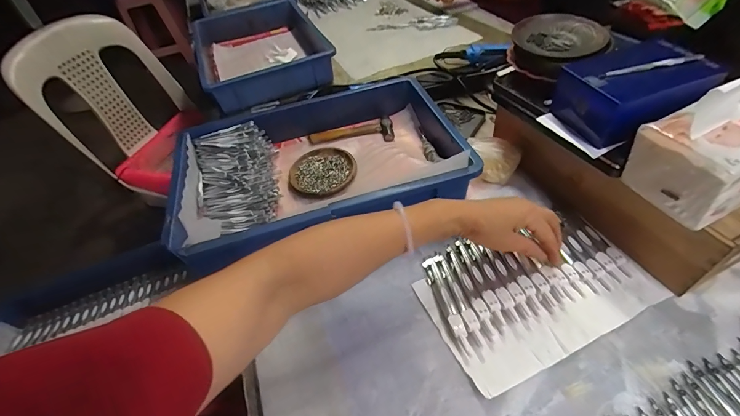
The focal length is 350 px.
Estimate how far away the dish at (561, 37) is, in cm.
48.1
